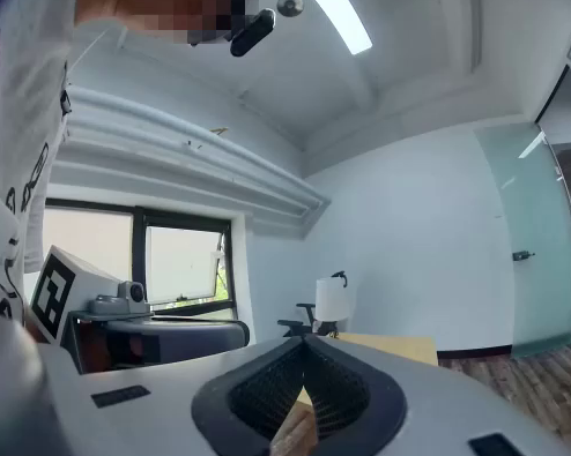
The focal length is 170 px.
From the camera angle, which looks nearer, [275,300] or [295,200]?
[275,300]

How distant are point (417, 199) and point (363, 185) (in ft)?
2.16

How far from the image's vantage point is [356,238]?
1980 millimetres

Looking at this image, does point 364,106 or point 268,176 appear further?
point 364,106

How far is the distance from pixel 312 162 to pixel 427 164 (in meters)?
1.58

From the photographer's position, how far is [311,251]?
2380 millimetres

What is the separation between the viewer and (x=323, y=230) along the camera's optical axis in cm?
231.0

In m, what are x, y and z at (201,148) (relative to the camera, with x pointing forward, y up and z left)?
(1.241, 0.609, 0.634)

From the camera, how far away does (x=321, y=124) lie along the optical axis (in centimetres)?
257.3

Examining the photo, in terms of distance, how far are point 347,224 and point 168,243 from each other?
78.29 inches

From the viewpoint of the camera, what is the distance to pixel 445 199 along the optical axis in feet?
4.48

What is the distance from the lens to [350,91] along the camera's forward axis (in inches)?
79.35

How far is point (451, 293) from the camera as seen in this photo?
1193 mm

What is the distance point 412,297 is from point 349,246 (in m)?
0.92

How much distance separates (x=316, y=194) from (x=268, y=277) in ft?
3.62

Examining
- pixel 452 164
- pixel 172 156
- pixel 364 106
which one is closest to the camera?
pixel 172 156

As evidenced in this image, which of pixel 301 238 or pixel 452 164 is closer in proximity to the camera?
pixel 452 164

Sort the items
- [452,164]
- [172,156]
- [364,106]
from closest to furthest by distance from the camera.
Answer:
[172,156], [452,164], [364,106]

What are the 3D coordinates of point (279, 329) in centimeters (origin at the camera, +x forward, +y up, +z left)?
(179.5, -115.4, 9.0)

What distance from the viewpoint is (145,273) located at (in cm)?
129.0

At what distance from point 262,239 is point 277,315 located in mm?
891

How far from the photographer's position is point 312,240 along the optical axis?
2.40 metres

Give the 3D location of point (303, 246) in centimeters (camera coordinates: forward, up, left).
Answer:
(246.2, -26.1, -25.3)
